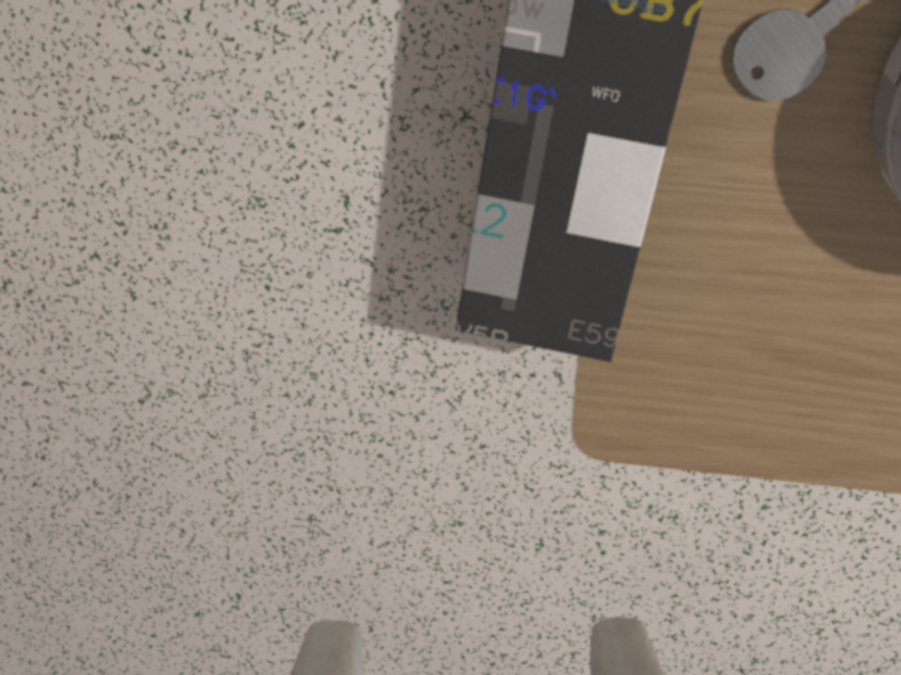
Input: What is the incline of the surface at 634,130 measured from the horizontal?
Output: 0 degrees
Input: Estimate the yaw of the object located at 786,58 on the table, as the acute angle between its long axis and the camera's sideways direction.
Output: 34 degrees
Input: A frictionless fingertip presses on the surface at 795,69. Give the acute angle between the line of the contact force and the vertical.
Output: 0 degrees
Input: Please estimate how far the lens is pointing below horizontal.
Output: 61 degrees
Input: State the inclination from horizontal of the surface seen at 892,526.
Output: 0 degrees
